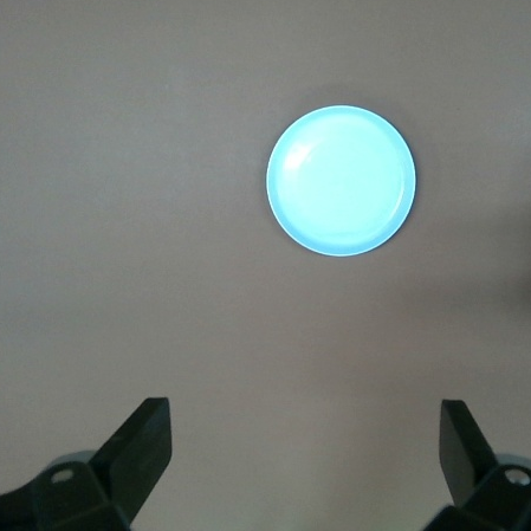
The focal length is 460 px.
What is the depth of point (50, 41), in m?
0.576
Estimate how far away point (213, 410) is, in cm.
64.6
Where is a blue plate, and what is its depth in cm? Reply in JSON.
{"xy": [342, 179], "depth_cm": 58.1}
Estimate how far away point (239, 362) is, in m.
0.632
